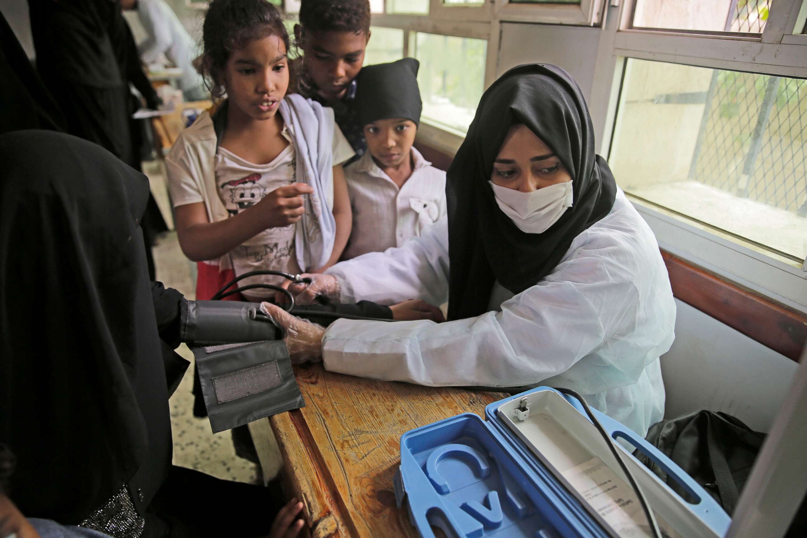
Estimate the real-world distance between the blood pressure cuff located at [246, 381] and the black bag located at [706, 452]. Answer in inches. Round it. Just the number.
31
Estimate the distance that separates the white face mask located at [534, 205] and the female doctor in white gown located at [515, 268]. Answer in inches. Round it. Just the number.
6
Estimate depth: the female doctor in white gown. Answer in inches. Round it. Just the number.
45
